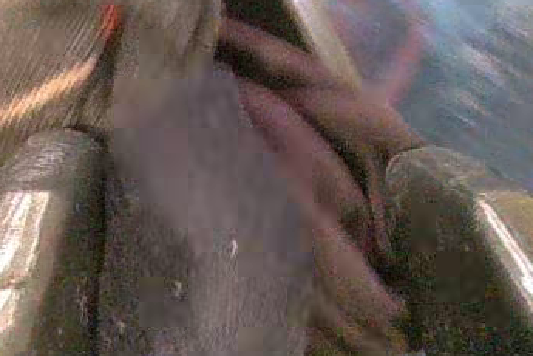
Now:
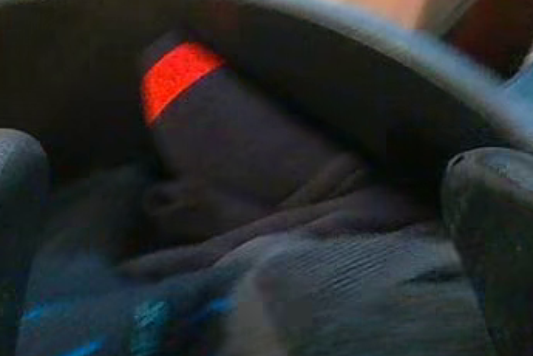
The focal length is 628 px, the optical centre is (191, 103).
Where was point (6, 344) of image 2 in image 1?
on the gripper
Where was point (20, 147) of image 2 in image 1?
on the gripper
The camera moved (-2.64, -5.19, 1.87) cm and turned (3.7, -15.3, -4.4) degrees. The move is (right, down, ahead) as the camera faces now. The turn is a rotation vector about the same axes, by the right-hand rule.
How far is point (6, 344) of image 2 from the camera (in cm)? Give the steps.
Match in image 1: it moves with the camera, so can't triangulate
Estimated depth ≈ 7.8 cm
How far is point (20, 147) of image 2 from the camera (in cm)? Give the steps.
Match in image 1: it moves with the camera, so can't triangulate
Estimated depth ≈ 9.3 cm
